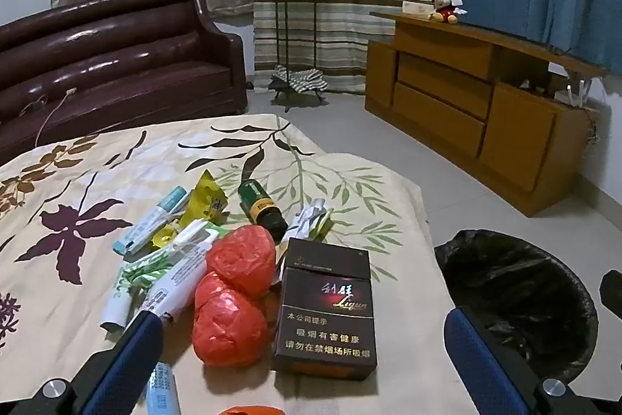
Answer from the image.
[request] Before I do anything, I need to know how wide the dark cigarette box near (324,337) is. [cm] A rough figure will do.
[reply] 5 cm
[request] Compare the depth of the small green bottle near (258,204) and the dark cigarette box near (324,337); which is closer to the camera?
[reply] The dark cigarette box
